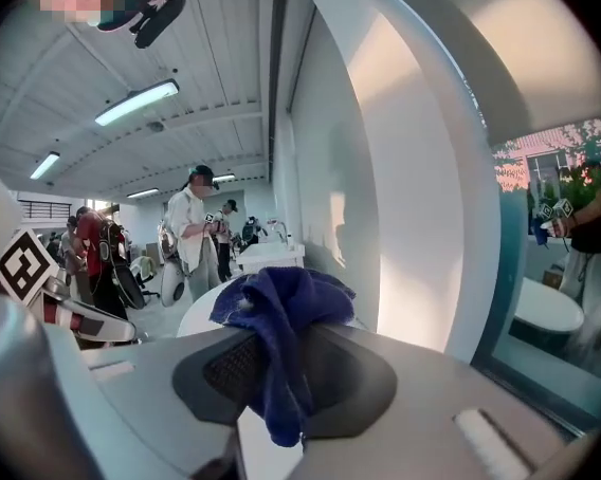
The spot at (207, 173): less than 2 feet from camera?
A) Yes
B) No
Answer: B
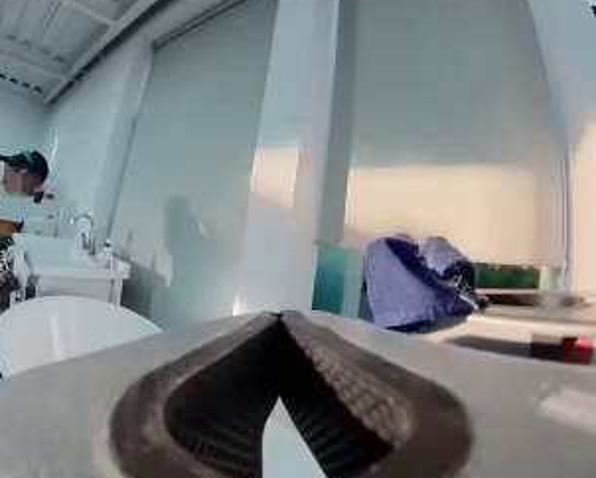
The spot at (512, 10): less than 1.4 feet from camera?
A) Yes
B) No
Answer: B
